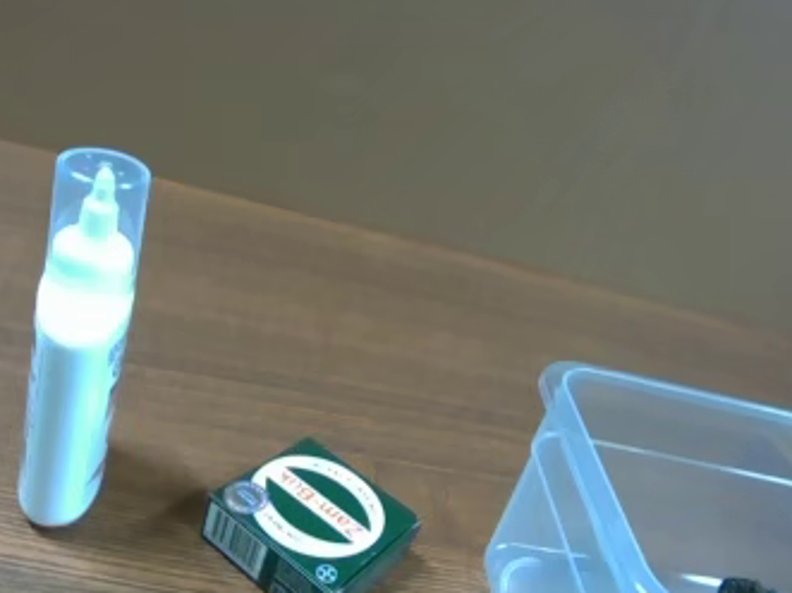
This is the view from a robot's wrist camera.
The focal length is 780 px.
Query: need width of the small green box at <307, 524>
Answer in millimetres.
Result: 66
